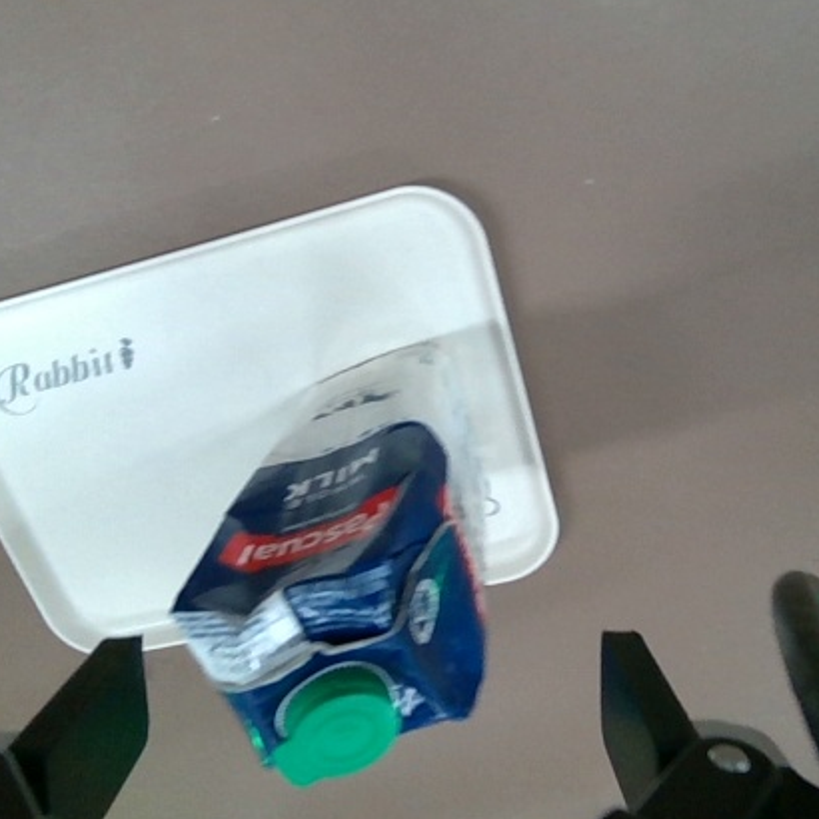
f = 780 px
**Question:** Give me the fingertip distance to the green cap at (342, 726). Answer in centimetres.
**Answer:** 5.4 cm

